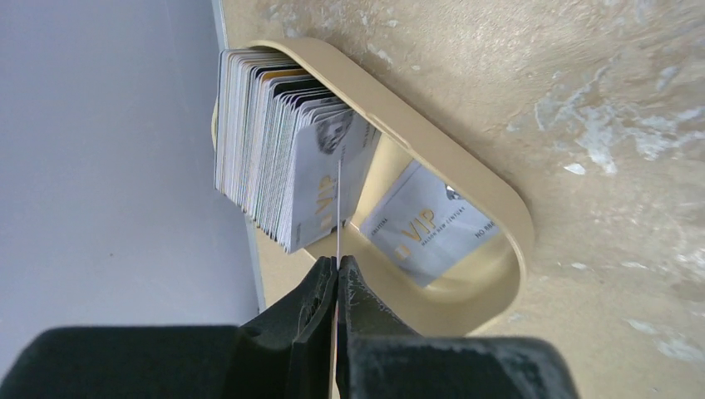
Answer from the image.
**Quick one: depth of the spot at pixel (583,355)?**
20.1 centimeters from the camera.

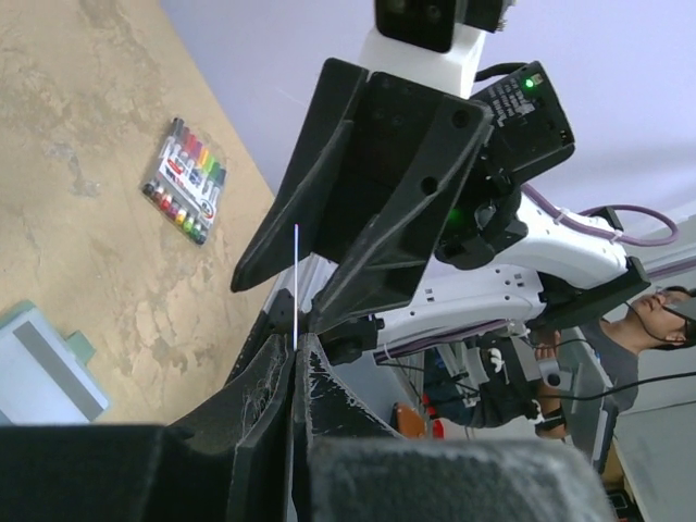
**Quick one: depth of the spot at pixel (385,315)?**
53.8 centimeters from the camera.

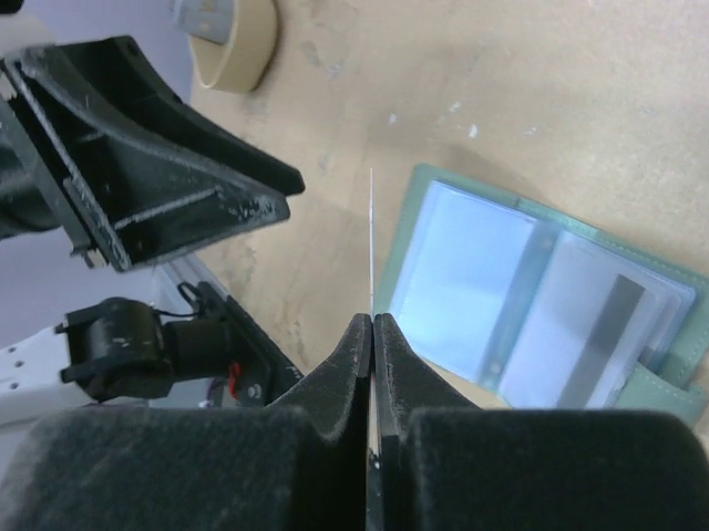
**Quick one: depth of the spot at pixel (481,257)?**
24.3 centimeters from the camera.

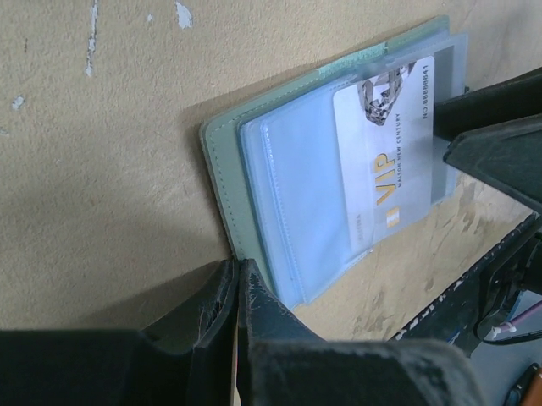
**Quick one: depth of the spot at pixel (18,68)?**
8.8 centimeters from the camera.

